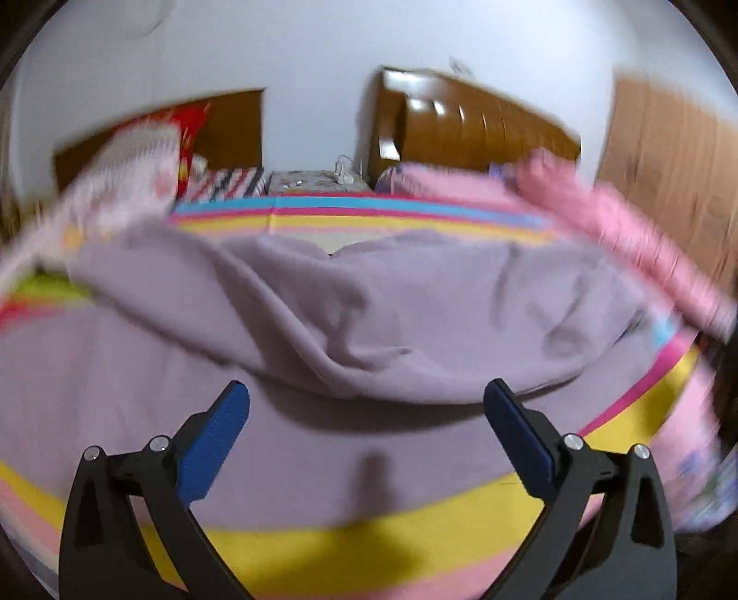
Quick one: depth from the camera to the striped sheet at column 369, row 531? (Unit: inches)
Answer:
4.2 inches
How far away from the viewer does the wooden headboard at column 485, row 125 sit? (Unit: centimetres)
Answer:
134.3 centimetres
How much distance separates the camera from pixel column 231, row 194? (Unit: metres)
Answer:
1.014 metres
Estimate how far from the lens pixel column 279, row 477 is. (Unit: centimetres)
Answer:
12.3 centimetres
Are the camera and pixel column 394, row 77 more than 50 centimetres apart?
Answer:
Yes
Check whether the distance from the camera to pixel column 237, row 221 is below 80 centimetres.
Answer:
Yes
